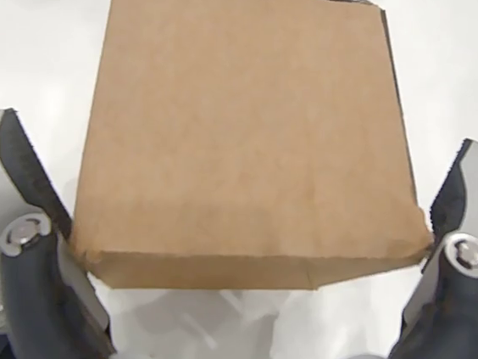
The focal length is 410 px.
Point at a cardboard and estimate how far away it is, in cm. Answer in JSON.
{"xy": [245, 154], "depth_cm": 9.2}
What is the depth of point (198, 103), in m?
0.095
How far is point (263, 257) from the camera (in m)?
0.085
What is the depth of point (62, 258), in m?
0.079
